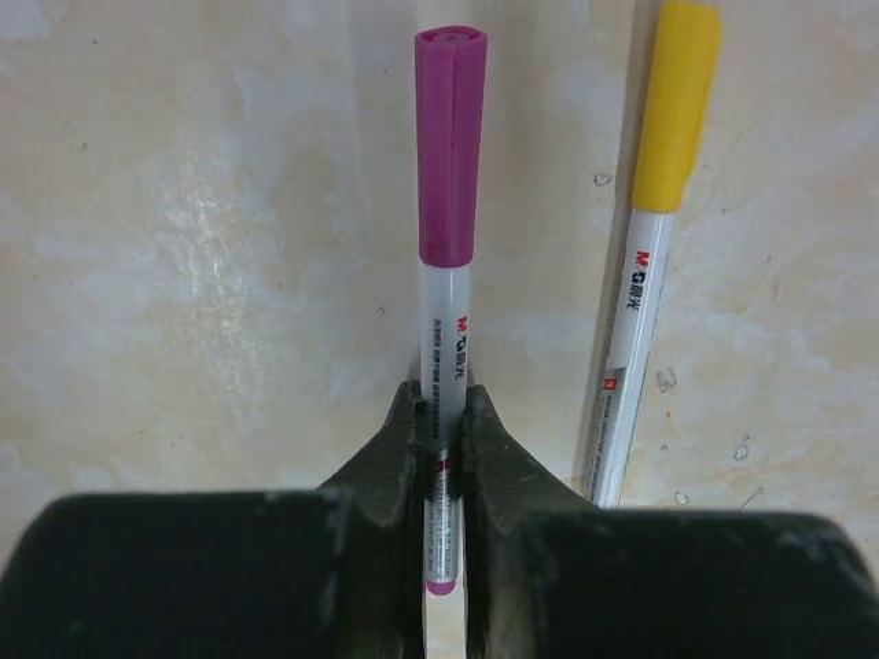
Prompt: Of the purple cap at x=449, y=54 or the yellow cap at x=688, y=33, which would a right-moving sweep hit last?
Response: the yellow cap

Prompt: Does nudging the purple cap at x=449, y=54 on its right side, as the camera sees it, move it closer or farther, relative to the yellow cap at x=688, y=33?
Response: farther

